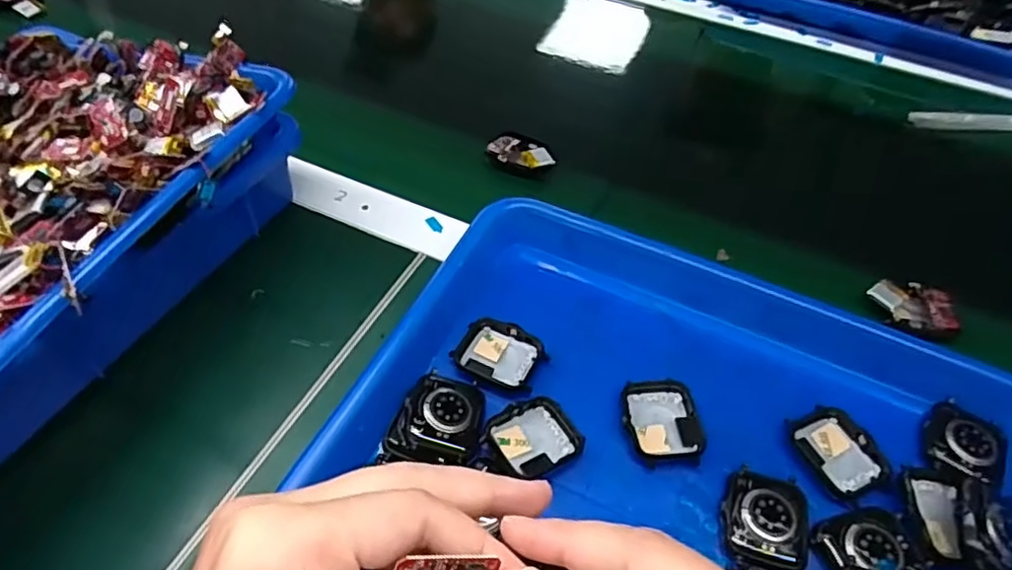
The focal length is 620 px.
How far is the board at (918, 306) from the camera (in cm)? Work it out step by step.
Edge pixels: (865, 292), (958, 319)
True size: about 6.3 cm
Size in the image = sqrt((958 - 865)^2 + (319 - 292)^2) = 97 px
Distance = focal length * true size / size in the image = 620 * 6.3 / 97 = 40.3 cm
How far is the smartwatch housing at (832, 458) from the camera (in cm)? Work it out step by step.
Edge pixels: (808, 412), (871, 489)
True size: about 5.0 cm
Size in the image = sqrt((871 - 808)^2 + (489 - 412)^2) = 99 px
Distance = focal length * true size / size in the image = 620 * 5.0 / 99 = 31.3 cm
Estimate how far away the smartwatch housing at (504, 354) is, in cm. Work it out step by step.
Edge pixels: (466, 332), (532, 374)
True size: about 4.3 cm
Size in the image = sqrt((532 - 466)^2 + (374 - 332)^2) = 78 px
Distance = focal length * true size / size in the image = 620 * 4.3 / 78 = 34.2 cm
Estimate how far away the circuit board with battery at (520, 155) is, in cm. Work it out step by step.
Edge pixels: (487, 142), (554, 167)
True size: about 5.6 cm
Size in the image = sqrt((554 - 487)^2 + (167 - 142)^2) = 72 px
Distance = focal length * true size / size in the image = 620 * 5.6 / 72 = 48.2 cm
